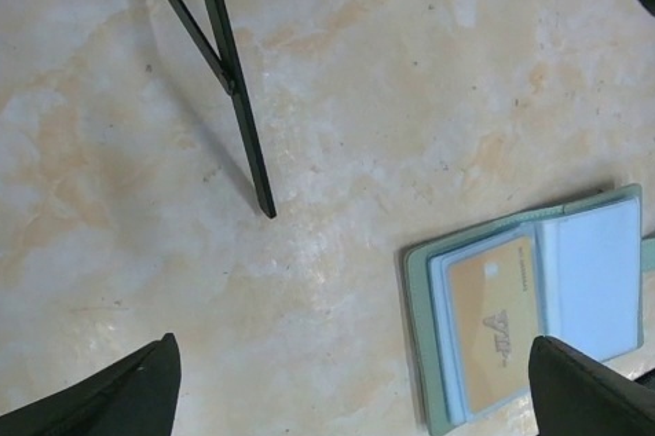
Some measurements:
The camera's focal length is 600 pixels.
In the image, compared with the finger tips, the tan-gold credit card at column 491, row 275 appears higher.
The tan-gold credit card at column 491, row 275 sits 17 cm from the gripper's fingertips.
